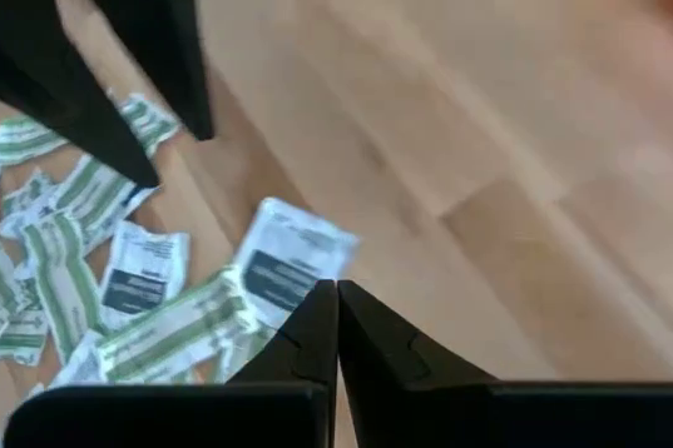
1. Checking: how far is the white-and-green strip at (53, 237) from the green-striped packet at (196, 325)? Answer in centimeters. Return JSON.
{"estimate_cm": 9.9}
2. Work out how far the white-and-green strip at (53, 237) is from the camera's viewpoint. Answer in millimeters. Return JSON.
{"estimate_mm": 222}
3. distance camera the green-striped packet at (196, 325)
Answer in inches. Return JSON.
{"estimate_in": 7.7}
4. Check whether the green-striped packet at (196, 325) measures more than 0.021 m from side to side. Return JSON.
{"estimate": true}
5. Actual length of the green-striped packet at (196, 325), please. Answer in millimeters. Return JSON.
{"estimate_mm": 81}
